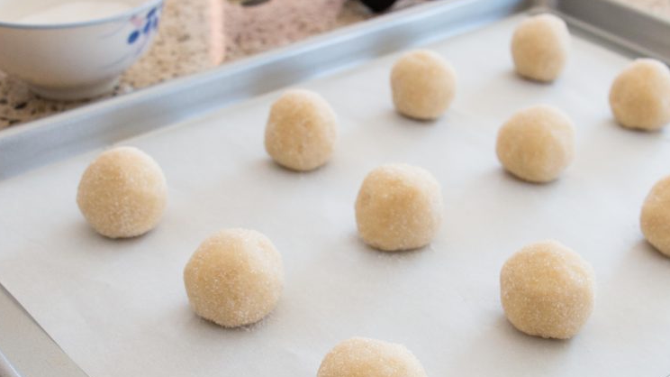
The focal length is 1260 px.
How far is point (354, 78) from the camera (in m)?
0.624
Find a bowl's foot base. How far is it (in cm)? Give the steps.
Pixel: (76, 91)
Edge pixels: (28, 87), (116, 86)
Apparent span = sqrt((116 - 28)^2 + (87 - 86)^2) = 88 px
True span: about 4.1 cm
Depth = focal length * true span / apparent span = 1260 * 4.1 / 88 = 58.7 cm
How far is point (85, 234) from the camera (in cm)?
51.5
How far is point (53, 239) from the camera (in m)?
0.511
